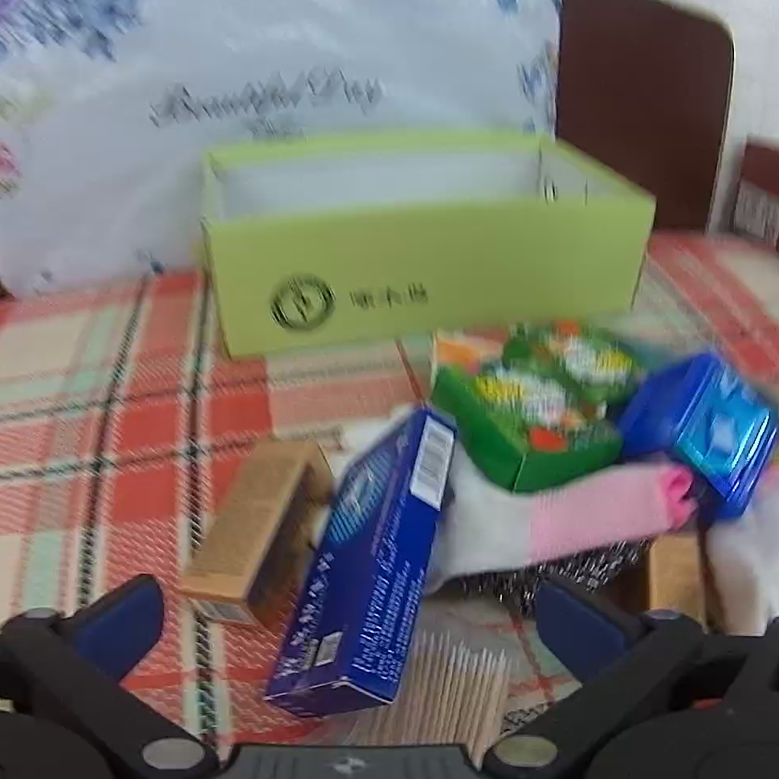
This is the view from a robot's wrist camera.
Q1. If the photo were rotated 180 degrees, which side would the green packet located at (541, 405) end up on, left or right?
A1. left

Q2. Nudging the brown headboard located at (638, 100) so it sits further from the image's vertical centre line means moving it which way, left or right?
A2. right

